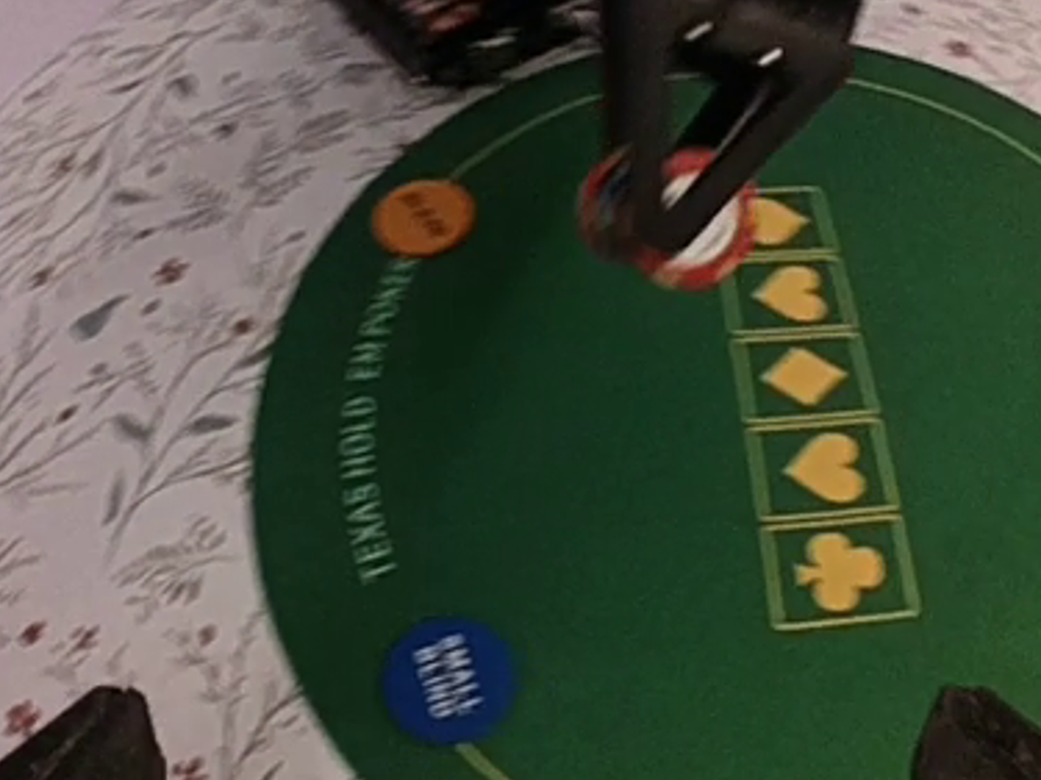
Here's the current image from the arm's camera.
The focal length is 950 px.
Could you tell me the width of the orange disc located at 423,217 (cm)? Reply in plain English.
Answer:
5.0 cm
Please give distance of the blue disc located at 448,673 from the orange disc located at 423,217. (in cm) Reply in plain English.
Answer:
Estimated: 22.5 cm.
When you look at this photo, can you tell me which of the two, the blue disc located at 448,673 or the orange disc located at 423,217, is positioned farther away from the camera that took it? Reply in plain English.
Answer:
The orange disc, it's more distant.
